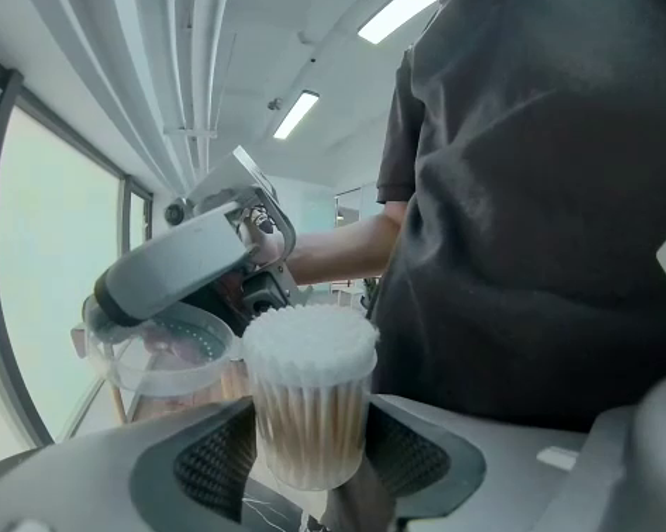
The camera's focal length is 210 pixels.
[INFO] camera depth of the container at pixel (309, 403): 7 cm
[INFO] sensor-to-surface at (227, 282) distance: 16 cm
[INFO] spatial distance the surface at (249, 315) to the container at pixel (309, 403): 11 cm
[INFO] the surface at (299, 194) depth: 444 cm
